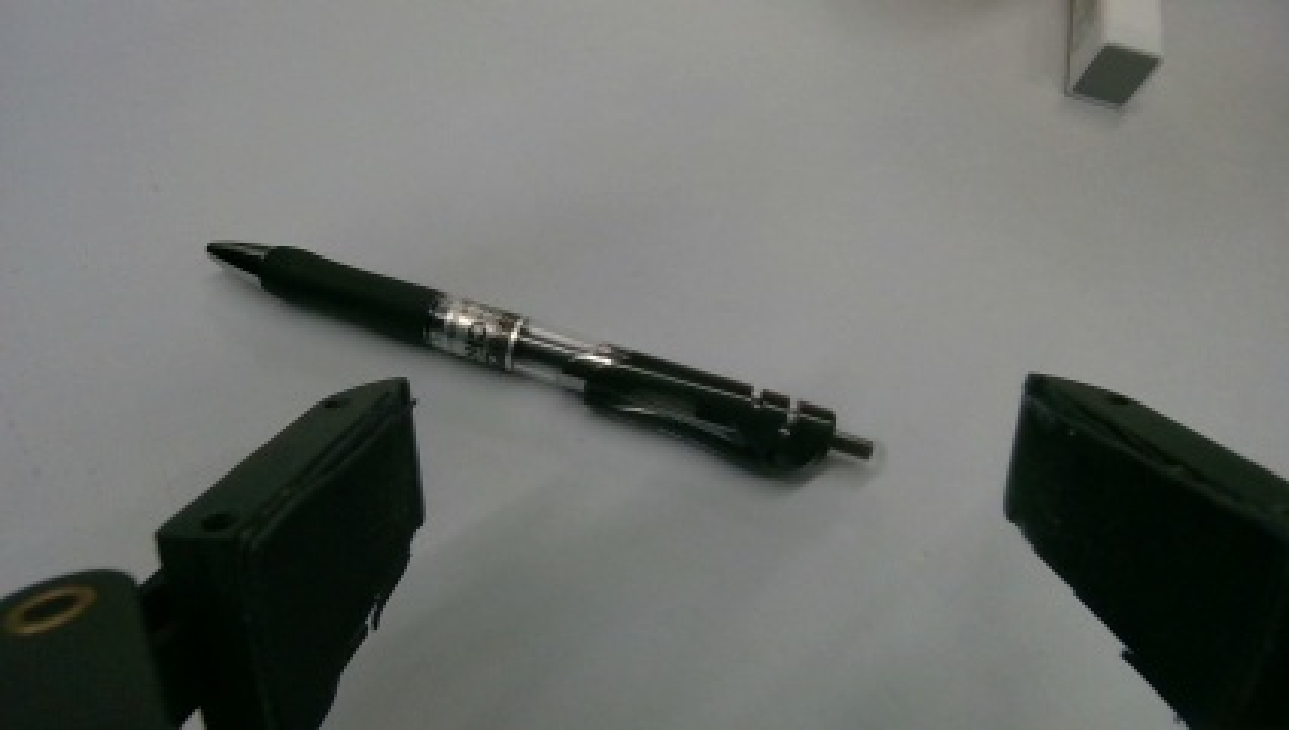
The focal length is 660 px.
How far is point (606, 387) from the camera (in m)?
0.134
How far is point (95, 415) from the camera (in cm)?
12.8
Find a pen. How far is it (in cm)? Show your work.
Pixel: (770, 433)
Edges: (211, 246), (829, 452)
Size in pixels = √((829 − 211)² + (452 − 246)²) = 651 px
Real size ≈ 13.9 cm
Depth = focal length × real size / size in pixels = 660 × 13.9 / 651 = 14.1 cm
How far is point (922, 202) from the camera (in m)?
0.181
